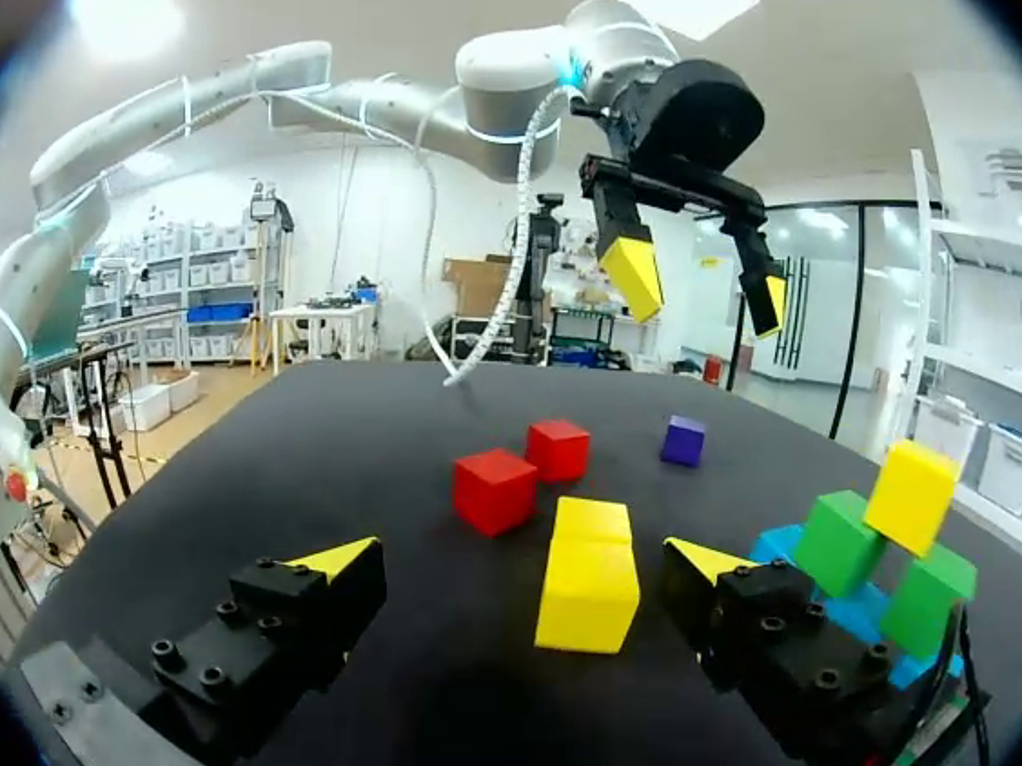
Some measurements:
Prompt: Looking at the gripper camera image, is the red cube located at [494, 487] wider than 16 millimetres? Reply YES or NO.
Response: YES.

Prompt: To reach the purple cube located at [683, 432] in this image, which way should the green cube located at [837, 554] go vertically?
Response: Up.

Prompt: In camera depth, does carrying the purple cube located at [683, 432] to the green cube located at [837, 554] take it farther from the lens or closer to the lens?
Response: Closer.

Prompt: To bring the red cube located at [494, 487] to the green cube located at [837, 554], should the robot move it toward the left or the right side of the image?
Response: Right.

